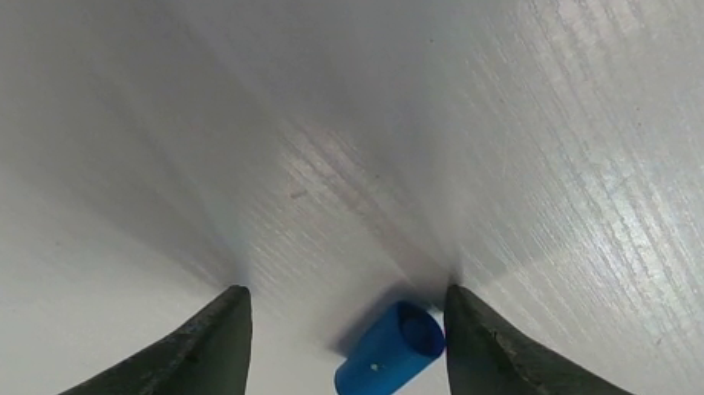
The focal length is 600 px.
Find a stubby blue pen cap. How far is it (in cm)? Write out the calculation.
Pixel: (401, 345)
Endpoints: (363, 334), (408, 380)
Apparent size = sqrt((408 - 363)**2 + (380 - 334)**2) = 64 px
Real size ~ 1.7 cm
Distance = focal length * real size / apparent size = 600 * 1.7 / 64 = 15.9 cm
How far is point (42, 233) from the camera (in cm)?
14.3
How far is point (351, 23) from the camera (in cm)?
10.5
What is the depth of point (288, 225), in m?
0.14
